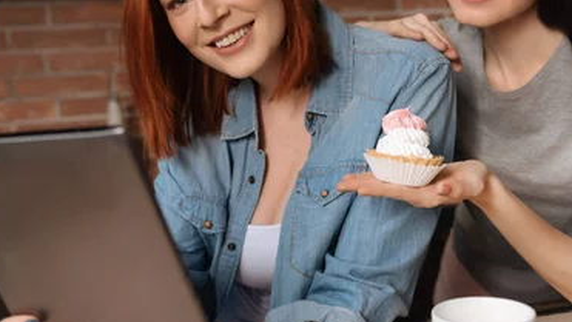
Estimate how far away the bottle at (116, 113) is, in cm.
257.8
